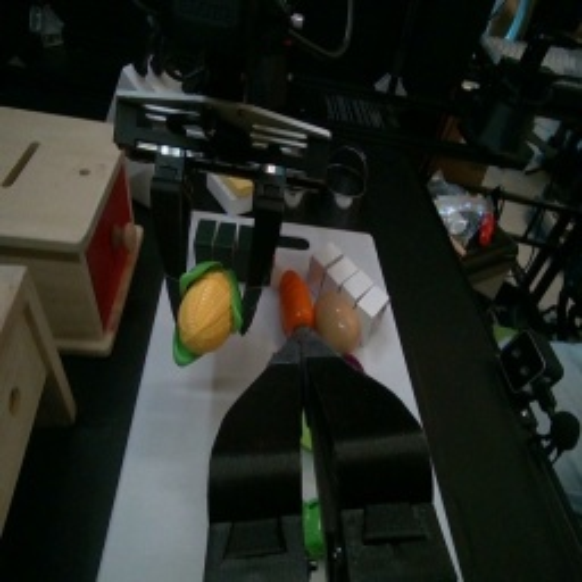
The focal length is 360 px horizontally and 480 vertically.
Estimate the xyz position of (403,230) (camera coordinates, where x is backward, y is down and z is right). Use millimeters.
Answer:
(-514, -68, 160)

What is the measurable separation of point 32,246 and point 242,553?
0.27 m

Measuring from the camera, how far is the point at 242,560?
0.07 meters

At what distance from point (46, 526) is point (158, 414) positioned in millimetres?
94

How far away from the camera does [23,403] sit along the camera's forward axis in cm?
21.9

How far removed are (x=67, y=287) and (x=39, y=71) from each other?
46.8cm

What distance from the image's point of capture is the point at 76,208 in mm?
277

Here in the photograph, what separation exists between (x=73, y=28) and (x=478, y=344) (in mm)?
811

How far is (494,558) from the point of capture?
288 millimetres

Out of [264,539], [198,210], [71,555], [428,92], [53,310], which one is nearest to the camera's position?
[264,539]

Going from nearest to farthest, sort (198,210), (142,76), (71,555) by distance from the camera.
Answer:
1. (71,555)
2. (142,76)
3. (198,210)

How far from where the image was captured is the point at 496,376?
39.3 cm

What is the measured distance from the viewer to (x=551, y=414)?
1.132 ft

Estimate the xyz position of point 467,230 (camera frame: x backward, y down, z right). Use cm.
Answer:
(-87.0, -11.6, 42.9)

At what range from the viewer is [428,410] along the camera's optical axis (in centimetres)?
35.6

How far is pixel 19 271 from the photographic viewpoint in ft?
0.69

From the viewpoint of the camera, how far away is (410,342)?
15.81 inches

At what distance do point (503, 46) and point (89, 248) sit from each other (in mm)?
1042

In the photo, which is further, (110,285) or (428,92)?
(428,92)

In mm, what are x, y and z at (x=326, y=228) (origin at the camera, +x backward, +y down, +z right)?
(-486, -67, 46)

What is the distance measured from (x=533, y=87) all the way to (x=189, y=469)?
77.8 centimetres

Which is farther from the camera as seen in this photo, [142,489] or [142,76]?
[142,76]
